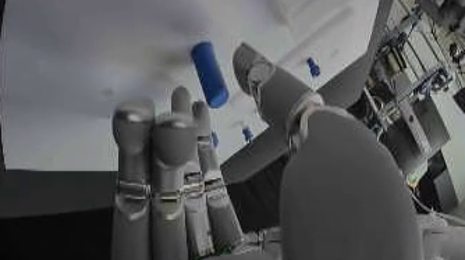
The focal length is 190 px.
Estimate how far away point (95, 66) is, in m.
0.10
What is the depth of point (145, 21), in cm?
9.8
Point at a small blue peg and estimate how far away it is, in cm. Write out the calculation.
Location: (208, 70)
Edges: (198, 44), (220, 105)
Apparent span = √((220 − 198)² + (105 − 44)²) = 65 px
Actual span ≈ 4.2 cm
Distance = focal length × actual span ÷ apparent span = 190 × 4.2 ÷ 65 = 12.3 cm
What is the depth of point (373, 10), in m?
0.19
